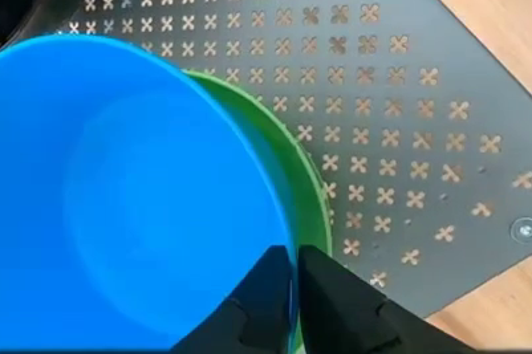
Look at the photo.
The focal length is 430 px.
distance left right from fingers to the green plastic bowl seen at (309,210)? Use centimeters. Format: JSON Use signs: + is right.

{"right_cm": 0.6}

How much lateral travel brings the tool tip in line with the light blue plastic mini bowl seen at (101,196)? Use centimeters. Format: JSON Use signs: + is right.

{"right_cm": -7.0}

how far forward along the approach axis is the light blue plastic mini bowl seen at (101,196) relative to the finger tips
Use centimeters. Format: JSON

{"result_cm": 5.7}

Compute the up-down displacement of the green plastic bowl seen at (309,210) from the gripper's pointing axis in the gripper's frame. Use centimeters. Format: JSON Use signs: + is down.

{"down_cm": -0.4}

